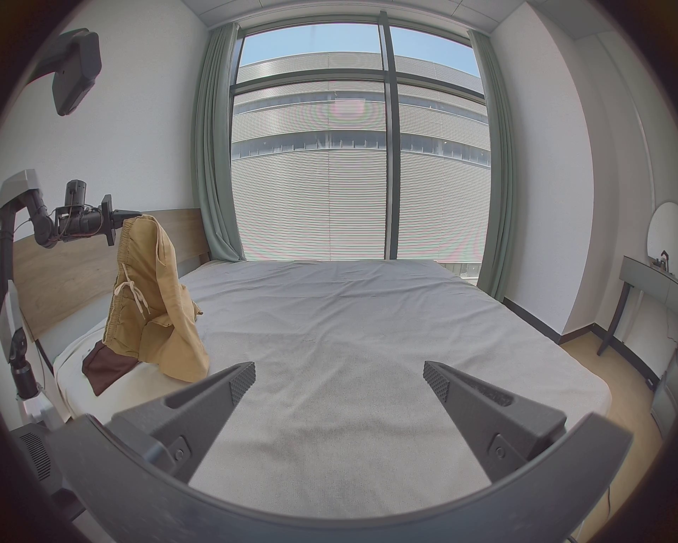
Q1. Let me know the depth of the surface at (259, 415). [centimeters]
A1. Approximately 29.3 centimeters.

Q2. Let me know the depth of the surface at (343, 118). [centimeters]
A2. Approximately 126.2 centimeters.

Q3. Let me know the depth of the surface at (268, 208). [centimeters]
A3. Approximately 144.4 centimeters.

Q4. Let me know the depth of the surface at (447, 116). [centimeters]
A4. Approximately 115.1 centimeters.

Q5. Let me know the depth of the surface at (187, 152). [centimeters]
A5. Approximately 112.4 centimeters.

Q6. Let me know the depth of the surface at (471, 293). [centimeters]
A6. Approximately 81.7 centimeters.

